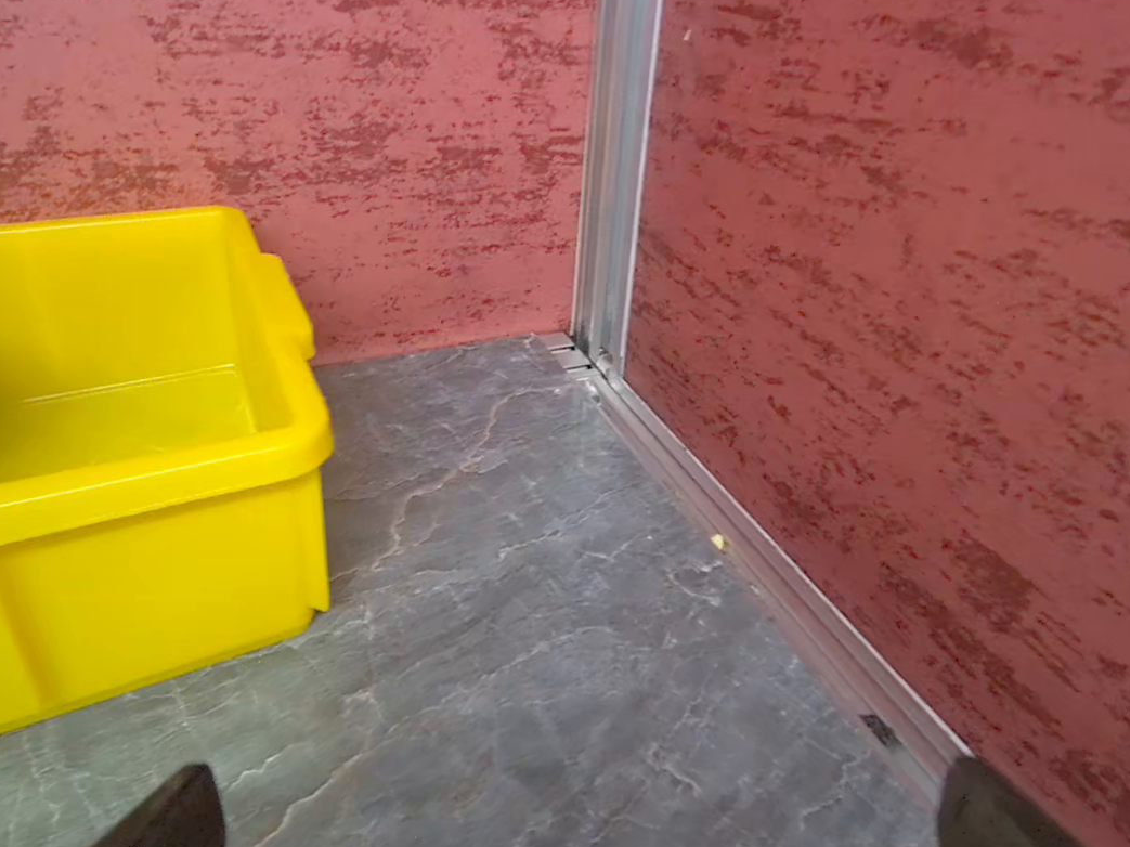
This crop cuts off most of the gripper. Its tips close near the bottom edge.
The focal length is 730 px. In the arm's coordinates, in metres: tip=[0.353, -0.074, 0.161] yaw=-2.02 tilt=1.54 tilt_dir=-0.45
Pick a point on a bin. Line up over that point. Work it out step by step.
Bin: at (127, 393)
Where the gripper would land: below the image
Gap right in the image ≈ -0.251 m
Gap up in the image ≈ 0.306 m
Image right, in the arm's axes = (cos(yaw), sin(yaw)) = (cos(-2.02), sin(-2.02)) = (-0.434, -0.901)
Image up, in the arm's axes = (-sin(yaw), cos(yaw)) = (0.901, -0.434)
Move = gap right * image right + gap up * image up = -0.251 * (-0.434, -0.901) + 0.306 * (0.901, -0.434) = (0.385, 0.093) m
Goal = tip + move = (0.353, -0.074) + (0.385, 0.093) = (0.738, 0.019) m
Distance to move = sqrt(0.385^2 + 0.093^2) = 0.396 m
Already lined up (within 0.02 m)? 0.396 >= 0.02, so no
